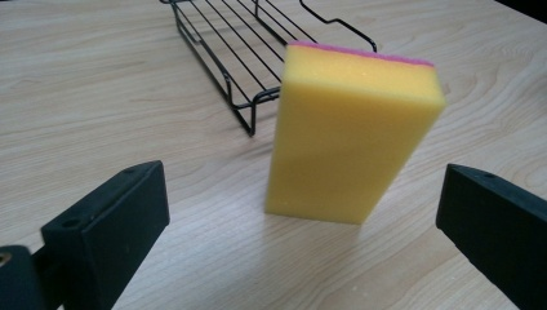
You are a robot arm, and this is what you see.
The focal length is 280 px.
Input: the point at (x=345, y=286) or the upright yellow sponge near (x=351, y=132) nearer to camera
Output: the upright yellow sponge near (x=351, y=132)
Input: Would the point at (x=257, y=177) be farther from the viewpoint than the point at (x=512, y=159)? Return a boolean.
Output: false
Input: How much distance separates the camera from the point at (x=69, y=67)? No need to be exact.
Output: ~27 centimeters
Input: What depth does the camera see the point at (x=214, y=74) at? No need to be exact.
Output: ~29 centimeters
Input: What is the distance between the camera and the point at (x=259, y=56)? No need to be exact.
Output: ~32 centimeters
